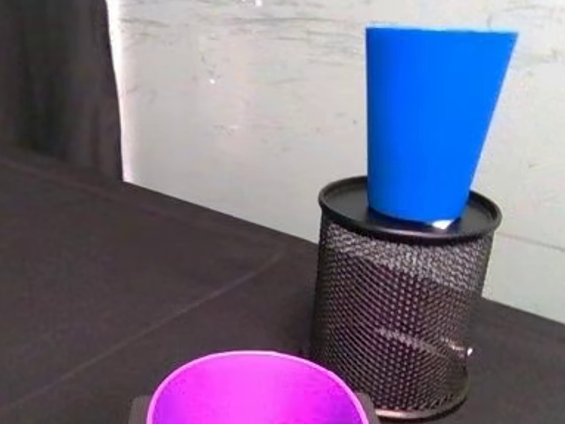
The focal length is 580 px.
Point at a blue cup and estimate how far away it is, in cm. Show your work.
Position in the image: (434, 80)
Opposite edges: (435, 221), (441, 30)
Apparent span = √((441 − 435)² + (221 − 30)²) = 191 px
Physical span ≈ 8.3 cm
Distance from the camera = focal length × physical span ÷ apparent span = 580 × 8.3 ÷ 191 = 25.2 cm
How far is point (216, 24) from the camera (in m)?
0.86
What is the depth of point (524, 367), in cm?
32.5
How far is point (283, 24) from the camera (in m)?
0.78
